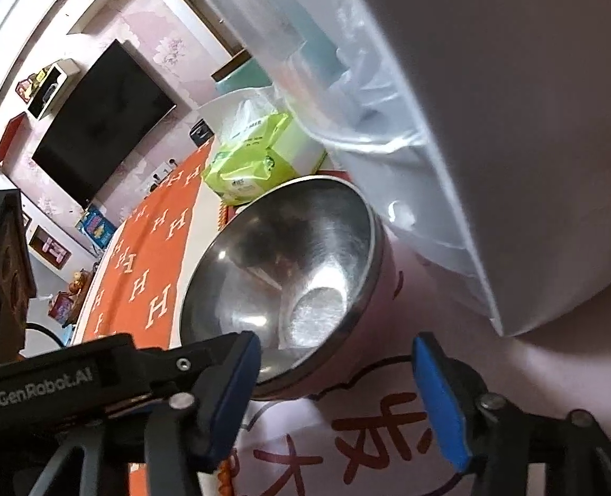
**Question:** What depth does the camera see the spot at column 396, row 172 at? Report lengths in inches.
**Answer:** 2.4

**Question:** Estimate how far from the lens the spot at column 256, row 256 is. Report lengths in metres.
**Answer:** 0.193

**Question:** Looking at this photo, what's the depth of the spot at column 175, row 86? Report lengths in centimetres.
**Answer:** 170.0

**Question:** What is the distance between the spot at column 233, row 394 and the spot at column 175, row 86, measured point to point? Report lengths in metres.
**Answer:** 2.074

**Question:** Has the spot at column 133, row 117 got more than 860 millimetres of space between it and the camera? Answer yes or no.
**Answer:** Yes.

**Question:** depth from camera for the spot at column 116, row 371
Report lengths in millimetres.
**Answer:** 76

